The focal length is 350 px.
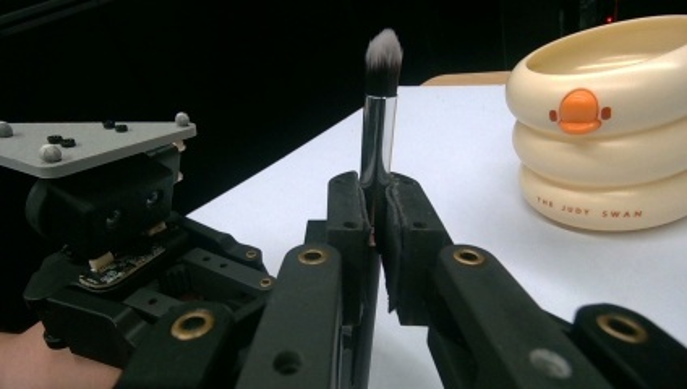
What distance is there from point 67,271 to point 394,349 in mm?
163

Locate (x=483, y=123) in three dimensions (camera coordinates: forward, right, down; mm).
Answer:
(390, 156, -78)

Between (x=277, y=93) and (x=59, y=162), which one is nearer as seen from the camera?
(x=59, y=162)

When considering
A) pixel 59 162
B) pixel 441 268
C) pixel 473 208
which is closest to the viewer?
pixel 441 268

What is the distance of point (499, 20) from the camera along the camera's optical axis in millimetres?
1265

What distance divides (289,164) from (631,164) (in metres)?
0.389

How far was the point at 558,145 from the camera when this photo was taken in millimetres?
194

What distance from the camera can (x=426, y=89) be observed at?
1.810ft

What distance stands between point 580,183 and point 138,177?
0.748 feet

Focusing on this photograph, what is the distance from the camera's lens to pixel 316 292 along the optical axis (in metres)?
0.061

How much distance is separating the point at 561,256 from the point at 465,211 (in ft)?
0.258

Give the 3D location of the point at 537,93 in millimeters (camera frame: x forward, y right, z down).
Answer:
(190, 105, -55)

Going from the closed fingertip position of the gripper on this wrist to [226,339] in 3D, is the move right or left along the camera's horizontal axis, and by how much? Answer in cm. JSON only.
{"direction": "left", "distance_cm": 2.7}

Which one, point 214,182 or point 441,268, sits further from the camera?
point 214,182

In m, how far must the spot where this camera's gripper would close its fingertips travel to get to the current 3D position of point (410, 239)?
0.035

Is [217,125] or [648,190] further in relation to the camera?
[217,125]

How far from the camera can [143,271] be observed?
151mm

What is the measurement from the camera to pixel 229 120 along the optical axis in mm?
1139

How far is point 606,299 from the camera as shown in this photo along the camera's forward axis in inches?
7.01

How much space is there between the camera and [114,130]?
0.523ft

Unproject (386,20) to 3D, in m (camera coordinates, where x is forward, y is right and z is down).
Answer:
(1.435, 0.178, -0.711)

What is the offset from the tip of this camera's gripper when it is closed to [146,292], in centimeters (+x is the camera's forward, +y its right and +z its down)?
(2.9, -8.8, 3.3)

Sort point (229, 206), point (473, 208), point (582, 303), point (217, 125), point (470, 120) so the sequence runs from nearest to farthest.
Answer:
point (582, 303) < point (473, 208) < point (470, 120) < point (229, 206) < point (217, 125)

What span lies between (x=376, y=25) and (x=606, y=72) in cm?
139.4

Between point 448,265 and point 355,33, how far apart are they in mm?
1447

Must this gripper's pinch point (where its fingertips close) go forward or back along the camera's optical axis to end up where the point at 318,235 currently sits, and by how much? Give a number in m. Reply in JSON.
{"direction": "back", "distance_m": 0.022}

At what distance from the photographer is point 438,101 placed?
495 mm
